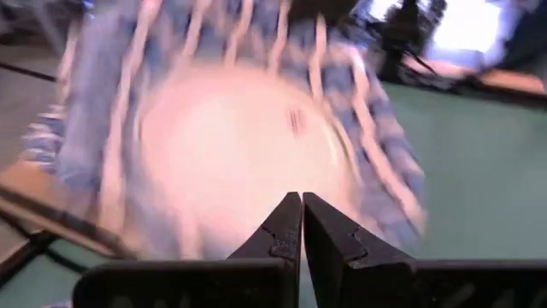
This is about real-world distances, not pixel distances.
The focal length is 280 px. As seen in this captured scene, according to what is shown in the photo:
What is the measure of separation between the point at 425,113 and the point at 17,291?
0.773 meters

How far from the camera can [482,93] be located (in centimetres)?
68.0

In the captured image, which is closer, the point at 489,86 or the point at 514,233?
the point at 514,233

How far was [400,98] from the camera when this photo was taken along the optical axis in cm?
66.5

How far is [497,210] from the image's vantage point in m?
0.434

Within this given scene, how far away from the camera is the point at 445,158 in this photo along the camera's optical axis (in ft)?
1.706

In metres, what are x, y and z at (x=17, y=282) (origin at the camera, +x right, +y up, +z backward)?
(-0.344, -0.167, -0.366)

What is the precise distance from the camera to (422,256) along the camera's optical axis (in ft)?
1.257

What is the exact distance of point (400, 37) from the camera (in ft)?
1.960

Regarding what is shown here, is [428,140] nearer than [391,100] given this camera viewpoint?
Yes

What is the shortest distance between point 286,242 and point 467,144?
614 millimetres

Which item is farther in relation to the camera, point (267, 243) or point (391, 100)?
point (391, 100)

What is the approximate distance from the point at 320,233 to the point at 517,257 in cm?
45.7

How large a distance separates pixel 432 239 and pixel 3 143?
2296 mm

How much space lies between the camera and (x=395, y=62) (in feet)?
2.194

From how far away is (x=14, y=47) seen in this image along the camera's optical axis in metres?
2.665

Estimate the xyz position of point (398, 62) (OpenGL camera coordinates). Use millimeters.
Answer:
(299, 230, -669)
